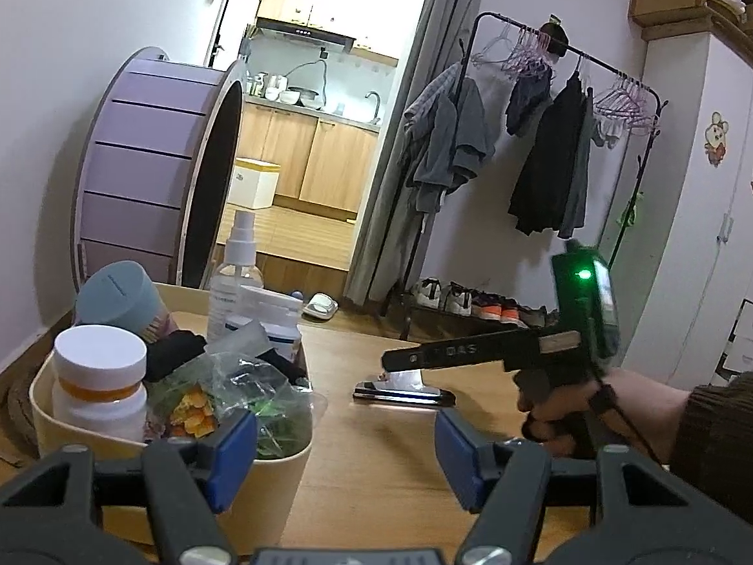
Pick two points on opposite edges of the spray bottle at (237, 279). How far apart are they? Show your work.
True size ≈ 3.3 cm
Opposite edges: (214, 270), (260, 288)
Size in the image = sqrt((260 - 214)^2 + (288 - 270)^2) = 49 px
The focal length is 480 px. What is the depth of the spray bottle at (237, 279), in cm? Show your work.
Distance = focal length * true size / size in the image = 480 * 3.3 / 49 = 32.3 cm
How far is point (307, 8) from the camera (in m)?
3.32
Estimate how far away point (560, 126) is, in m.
1.68
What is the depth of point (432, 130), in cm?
177.3
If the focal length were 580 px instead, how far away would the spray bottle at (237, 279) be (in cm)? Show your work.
Distance = focal length * true size / size in the image = 580 * 3.3 / 49 = 39.1 cm
